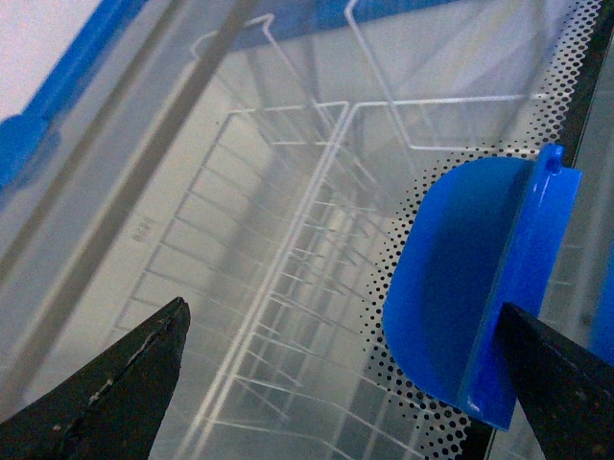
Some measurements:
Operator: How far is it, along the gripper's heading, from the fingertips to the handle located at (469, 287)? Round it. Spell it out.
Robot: One centimetre.
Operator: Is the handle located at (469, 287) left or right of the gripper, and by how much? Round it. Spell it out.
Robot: Right: four centimetres.
